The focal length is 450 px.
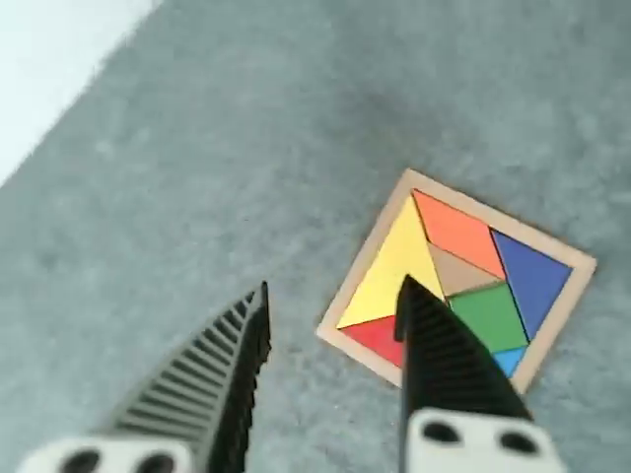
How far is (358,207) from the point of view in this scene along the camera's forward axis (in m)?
0.28

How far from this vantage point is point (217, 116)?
0.962ft

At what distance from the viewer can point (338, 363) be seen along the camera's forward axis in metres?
0.28

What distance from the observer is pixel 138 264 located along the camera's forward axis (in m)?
0.30

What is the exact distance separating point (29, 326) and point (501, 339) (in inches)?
12.25

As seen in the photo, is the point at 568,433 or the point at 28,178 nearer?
the point at 568,433

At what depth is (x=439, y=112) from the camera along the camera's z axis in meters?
0.26

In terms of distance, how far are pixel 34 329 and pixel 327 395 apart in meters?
0.21

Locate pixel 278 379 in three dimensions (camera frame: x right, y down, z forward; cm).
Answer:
(-1.7, 9.3, 28.1)

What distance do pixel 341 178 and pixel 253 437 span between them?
16.9cm

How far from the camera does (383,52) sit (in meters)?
0.26

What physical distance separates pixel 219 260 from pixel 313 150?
0.09 m

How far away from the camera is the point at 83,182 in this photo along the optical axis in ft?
1.02

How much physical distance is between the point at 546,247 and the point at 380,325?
0.330 feet

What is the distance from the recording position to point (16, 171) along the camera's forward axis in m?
0.32

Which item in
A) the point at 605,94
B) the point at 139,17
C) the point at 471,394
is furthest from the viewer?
the point at 139,17

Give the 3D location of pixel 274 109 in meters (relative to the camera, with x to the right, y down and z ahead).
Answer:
(-0.020, -0.077, 0.284)

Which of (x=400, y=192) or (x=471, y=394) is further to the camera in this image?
(x=400, y=192)

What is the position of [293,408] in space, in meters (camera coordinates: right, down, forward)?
(-0.008, 0.110, 0.278)

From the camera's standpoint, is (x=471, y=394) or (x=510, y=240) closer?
(x=471, y=394)

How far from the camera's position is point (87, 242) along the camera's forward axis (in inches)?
12.27

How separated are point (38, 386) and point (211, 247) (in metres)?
0.16

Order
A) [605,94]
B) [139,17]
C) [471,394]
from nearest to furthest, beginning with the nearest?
[471,394]
[605,94]
[139,17]
